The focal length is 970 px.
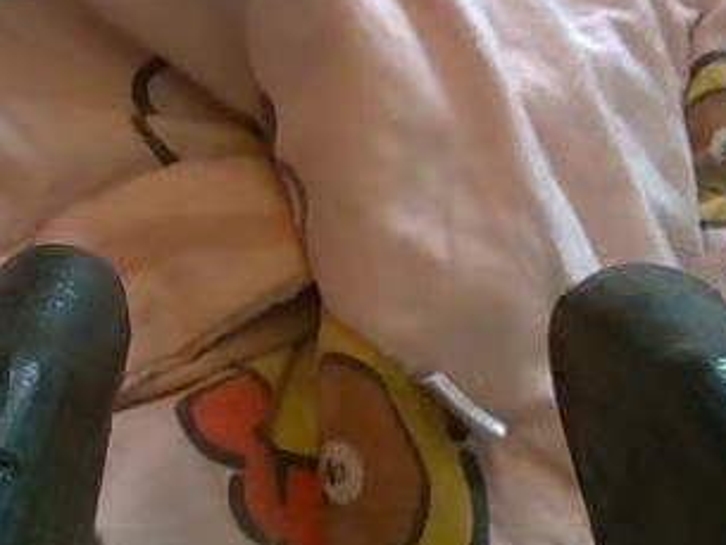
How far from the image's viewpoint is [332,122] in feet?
0.72

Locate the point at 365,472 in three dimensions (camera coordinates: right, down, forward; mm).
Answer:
(0, 43, 209)

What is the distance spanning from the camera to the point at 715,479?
7.2 cm

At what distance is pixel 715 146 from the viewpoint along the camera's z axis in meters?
0.35

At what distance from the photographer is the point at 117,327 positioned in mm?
97

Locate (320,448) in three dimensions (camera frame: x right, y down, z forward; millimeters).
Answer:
(-10, 39, 217)

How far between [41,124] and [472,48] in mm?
111

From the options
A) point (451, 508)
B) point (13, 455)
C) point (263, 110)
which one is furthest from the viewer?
point (263, 110)

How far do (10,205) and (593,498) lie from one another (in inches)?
6.86

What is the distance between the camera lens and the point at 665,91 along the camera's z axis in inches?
13.29

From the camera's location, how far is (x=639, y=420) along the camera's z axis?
0.09 meters

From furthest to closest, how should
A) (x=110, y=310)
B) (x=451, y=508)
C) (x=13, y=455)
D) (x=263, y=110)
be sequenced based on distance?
(x=263, y=110), (x=451, y=508), (x=110, y=310), (x=13, y=455)

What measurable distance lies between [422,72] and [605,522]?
0.15 meters

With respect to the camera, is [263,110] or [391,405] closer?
[391,405]

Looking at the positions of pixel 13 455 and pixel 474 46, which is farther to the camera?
pixel 474 46

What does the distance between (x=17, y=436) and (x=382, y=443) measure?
15.0cm

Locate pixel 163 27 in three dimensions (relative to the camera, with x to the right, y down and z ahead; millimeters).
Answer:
(-53, -64, 246)

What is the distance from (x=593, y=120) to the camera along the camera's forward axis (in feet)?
0.90

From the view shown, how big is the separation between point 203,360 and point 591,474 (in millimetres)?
136

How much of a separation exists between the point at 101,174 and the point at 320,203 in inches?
2.37

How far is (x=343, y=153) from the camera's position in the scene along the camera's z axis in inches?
8.51

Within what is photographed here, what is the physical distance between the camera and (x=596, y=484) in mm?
97

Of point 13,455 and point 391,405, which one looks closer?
point 13,455
